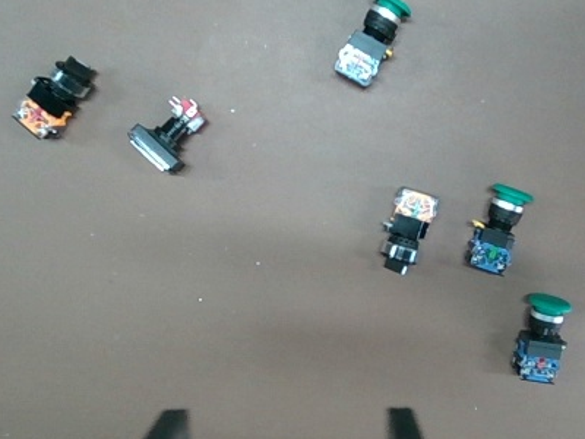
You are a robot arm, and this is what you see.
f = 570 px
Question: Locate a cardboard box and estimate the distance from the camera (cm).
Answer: Can't see any cardboard box.

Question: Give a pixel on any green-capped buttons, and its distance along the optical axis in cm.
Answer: (541,335), 50.4 centimetres

